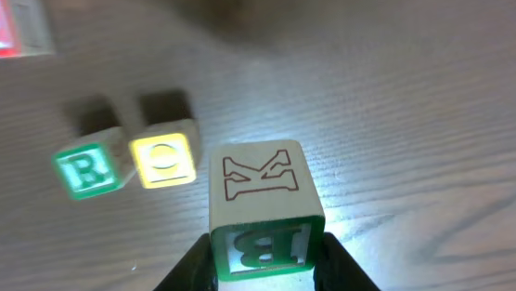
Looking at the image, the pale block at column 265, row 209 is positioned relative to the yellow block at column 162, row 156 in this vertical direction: down.
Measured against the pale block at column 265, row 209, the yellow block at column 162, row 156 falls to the left in the image.
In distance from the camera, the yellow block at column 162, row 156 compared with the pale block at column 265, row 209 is farther.
